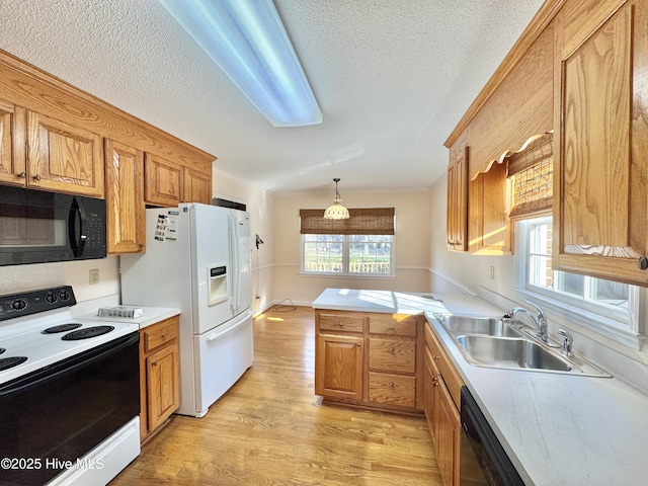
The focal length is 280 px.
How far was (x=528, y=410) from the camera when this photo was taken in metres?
0.92

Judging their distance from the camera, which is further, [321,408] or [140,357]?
[321,408]

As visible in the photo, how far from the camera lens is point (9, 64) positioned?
1.33 meters

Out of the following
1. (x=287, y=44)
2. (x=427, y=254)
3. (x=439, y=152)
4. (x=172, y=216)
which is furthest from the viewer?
(x=427, y=254)

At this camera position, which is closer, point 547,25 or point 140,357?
point 547,25

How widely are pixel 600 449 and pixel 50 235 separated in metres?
2.46

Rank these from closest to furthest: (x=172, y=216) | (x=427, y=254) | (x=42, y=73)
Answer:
(x=42, y=73)
(x=172, y=216)
(x=427, y=254)

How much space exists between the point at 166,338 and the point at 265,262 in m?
3.22

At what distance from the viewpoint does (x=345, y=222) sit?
17.4 ft

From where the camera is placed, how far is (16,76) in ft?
4.54

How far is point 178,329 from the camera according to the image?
85.7 inches

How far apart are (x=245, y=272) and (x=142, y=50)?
1.90 metres

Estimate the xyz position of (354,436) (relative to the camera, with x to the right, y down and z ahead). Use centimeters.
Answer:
(22, 138, 200)

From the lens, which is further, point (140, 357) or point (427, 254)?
point (427, 254)

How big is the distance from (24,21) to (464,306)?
9.47 ft

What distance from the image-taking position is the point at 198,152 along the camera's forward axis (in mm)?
2715

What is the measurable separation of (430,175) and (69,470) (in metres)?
4.34

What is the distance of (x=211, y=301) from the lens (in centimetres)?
227

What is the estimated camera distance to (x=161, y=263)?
219 cm

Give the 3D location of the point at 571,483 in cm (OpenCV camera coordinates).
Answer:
(58, 56, 66)

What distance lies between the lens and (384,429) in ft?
6.79

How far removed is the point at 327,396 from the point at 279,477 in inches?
28.9

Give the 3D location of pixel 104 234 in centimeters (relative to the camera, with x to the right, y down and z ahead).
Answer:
(-142, -6, 181)
